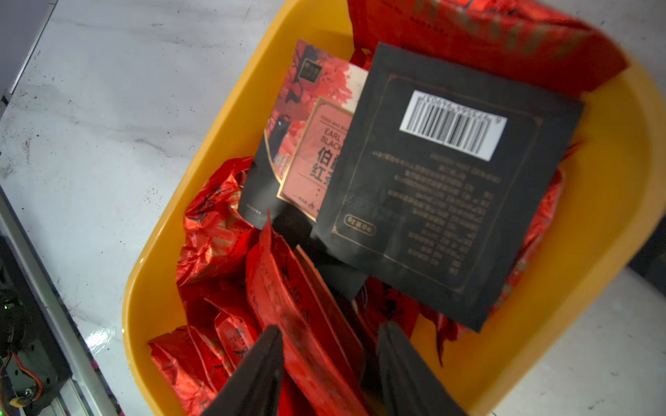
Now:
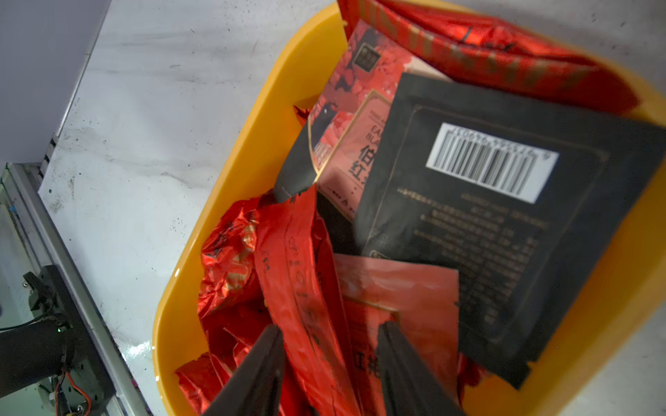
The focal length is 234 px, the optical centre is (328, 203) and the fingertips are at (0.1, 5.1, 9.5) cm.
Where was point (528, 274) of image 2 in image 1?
[485, 224]
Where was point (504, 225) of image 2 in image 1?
[466, 181]
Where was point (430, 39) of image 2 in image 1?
[437, 1]
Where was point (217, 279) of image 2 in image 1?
[201, 244]
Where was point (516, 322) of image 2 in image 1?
[476, 269]
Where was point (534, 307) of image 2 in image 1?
[490, 254]
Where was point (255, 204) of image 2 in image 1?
[245, 166]
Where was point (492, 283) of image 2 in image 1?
[455, 235]
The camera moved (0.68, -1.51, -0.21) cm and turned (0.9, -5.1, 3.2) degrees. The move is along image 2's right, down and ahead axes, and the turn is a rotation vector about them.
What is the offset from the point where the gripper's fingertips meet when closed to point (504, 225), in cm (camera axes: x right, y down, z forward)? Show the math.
Same point in image 1: (466, 181)
Lens distortion: small
Without the rotation = (466, 181) rotated by (-0.9, 5.1, -3.2) degrees = (494, 175)
Shift in y = 175 - 225 = -50 px
Pixels from centre = 175 - 203 = -28 px
Depth = (focal length × move down - pixels from centre × move ahead) / shift = (234 × (-1.51) - (-28) × (-0.21)) / (-50) = (-353.34 - 5.88) / (-50) = -359.22 / (-50) = 7.2 cm
Right of the camera = (x - centre x) × depth / focal length = (504 - 328) × 7.2 / 234 = 5.4 cm
Down from the camera = (y - centre y) × depth / focal length = (225 - 203) × 7.2 / 234 = 0.7 cm
From the fingertips = (right, down, depth) - fingertips = (5.4, 0.7, 7.2) - (0.1, 5.1, 9.5) = (5.3, -4.4, -2.3) cm
Between the fingers? no
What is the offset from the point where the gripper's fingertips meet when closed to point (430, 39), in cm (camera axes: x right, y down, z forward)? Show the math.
Same point in image 1: (437, 1)
Lens distortion: small
Without the rotation = (437, 1) rotated by (-0.9, 5.1, -3.2) degrees = (450, -8)
Shift in y = -8 - 39 = -47 px
Pixels from centre = -8 - 203 = -211 px
Depth = (focal length × move down - pixels from centre × move ahead) / shift = (234 × (-1.51) - (-211) × (-0.21)) / (-47) = (-353.34 - 44.31) / (-47) = -397.65 / (-47) = 8.5 cm
Right of the camera ≈ 3.7 cm
Down from the camera ≈ -5.6 cm
From the fingertips = (right, down, depth) - fingertips = (3.7, -5.6, 8.5) - (0.1, 5.1, 9.5) = (3.6, -10.7, -1.0) cm
Between the fingers? no
